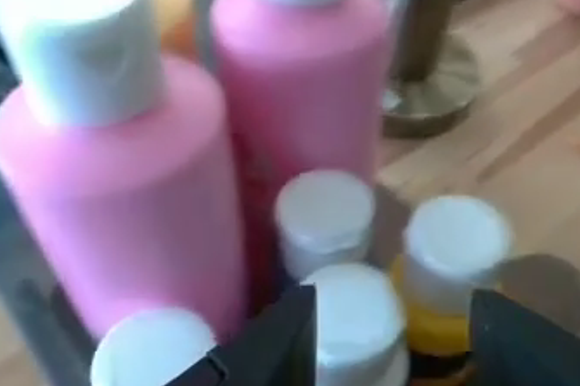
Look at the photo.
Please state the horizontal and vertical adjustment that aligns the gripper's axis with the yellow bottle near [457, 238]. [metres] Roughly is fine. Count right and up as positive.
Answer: [0.02, 0.00]
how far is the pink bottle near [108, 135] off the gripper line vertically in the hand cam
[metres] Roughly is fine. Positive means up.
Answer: 0.03
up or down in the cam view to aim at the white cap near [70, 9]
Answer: up
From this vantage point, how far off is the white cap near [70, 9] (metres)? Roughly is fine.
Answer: 0.10
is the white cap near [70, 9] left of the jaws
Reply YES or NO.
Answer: YES
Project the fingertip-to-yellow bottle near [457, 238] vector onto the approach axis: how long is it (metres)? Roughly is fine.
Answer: 0.04
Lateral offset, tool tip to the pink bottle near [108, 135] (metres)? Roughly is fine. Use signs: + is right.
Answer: -0.06
